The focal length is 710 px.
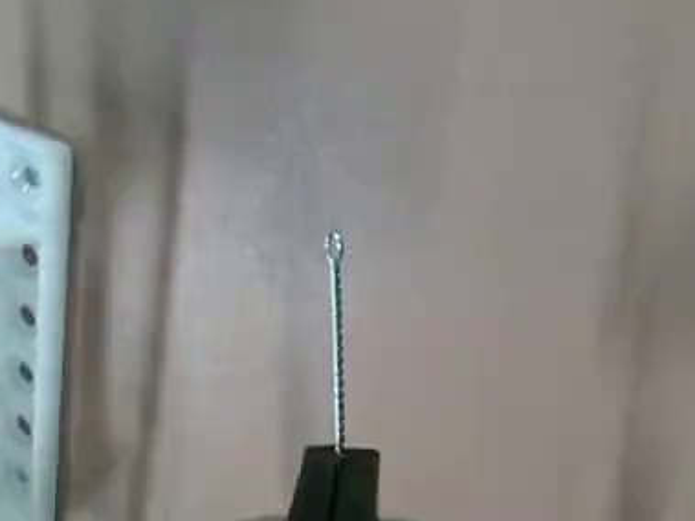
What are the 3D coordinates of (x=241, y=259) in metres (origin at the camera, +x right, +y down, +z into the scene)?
(-0.037, -0.001, 0.253)

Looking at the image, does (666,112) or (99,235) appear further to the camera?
(99,235)

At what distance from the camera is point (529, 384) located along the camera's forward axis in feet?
0.714

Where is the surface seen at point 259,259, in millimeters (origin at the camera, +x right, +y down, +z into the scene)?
(-30, -1, 249)

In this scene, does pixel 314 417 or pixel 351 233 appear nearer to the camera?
pixel 351 233

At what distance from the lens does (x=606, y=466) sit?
0.214 metres

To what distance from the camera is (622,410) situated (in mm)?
207

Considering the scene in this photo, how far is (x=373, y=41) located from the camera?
20.8 cm

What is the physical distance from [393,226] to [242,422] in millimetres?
104

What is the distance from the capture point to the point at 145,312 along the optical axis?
281 millimetres

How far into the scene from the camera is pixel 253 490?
28.2 cm

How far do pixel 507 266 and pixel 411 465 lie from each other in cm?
8.1

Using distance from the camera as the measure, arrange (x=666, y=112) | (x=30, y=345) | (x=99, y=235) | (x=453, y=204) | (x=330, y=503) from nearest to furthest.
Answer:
(x=330, y=503) < (x=666, y=112) < (x=453, y=204) < (x=99, y=235) < (x=30, y=345)

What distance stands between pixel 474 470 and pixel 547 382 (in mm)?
43

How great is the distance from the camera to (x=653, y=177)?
0.184 meters

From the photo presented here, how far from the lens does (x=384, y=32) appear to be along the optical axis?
0.206 meters

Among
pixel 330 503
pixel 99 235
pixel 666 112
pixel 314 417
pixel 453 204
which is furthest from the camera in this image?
pixel 99 235

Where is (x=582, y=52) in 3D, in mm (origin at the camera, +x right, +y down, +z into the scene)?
(62, -55, 183)

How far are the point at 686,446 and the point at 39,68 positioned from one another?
0.841 feet

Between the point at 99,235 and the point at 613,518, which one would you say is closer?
the point at 613,518

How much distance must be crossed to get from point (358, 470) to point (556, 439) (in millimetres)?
102

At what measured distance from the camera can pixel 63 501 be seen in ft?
1.108

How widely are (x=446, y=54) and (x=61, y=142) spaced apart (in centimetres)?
15.3
